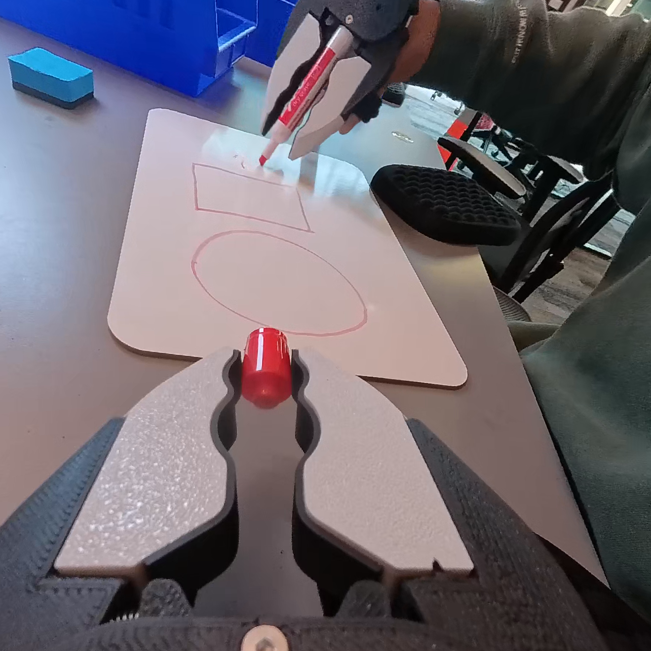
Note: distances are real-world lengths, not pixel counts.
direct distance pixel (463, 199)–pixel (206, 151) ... 28.5 cm.
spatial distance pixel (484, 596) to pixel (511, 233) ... 49.1 cm.
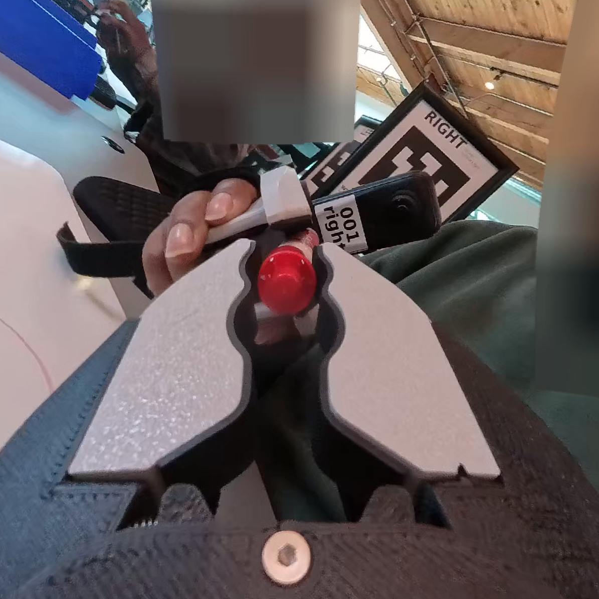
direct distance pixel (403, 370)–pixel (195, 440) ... 4.2 cm.
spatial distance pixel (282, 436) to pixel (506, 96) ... 579.1 cm.
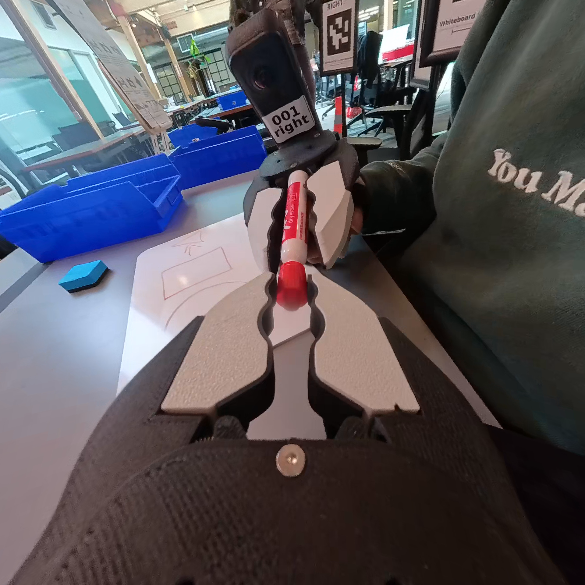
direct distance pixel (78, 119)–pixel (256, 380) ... 622.7 cm.
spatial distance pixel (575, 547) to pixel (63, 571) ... 17.4 cm.
